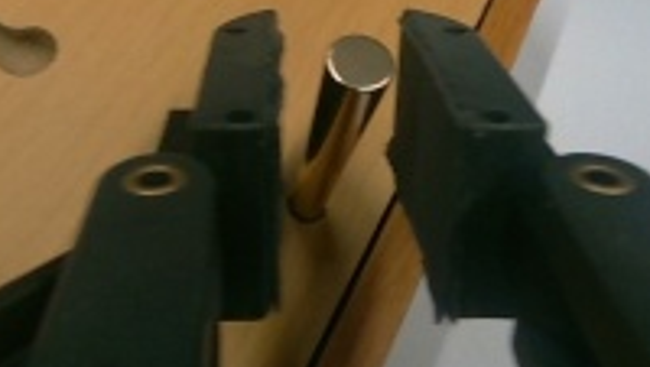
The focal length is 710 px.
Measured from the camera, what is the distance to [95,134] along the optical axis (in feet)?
0.388

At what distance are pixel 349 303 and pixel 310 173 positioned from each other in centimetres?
2.3

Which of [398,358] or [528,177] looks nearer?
[528,177]

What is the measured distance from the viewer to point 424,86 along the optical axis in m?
0.091

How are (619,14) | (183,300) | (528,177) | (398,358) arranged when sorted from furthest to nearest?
(619,14) → (398,358) → (528,177) → (183,300)

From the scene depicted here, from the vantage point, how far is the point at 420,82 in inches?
3.64

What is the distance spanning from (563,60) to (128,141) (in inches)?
4.21

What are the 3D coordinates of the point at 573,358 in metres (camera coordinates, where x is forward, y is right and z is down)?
(0.070, 0.023, 0.016)

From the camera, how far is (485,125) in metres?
0.077

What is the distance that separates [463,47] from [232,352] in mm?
54

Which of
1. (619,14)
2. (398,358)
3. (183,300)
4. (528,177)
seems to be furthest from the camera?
(619,14)

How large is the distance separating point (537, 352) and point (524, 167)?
0.020 m

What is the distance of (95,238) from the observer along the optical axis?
0.063 metres

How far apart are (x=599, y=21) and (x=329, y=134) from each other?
0.357 ft

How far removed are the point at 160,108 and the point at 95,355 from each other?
77 millimetres

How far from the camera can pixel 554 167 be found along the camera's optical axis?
2.98 inches

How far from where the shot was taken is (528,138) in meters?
0.077

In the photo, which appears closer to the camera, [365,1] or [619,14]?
[365,1]

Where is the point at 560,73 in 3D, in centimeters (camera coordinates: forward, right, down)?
(16.7, 5.6, -2.6)

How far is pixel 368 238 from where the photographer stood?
114 mm

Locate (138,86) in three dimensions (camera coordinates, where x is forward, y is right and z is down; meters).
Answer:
(0.125, -0.034, -0.018)

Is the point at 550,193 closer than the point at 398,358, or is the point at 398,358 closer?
the point at 550,193

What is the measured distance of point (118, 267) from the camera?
0.059m
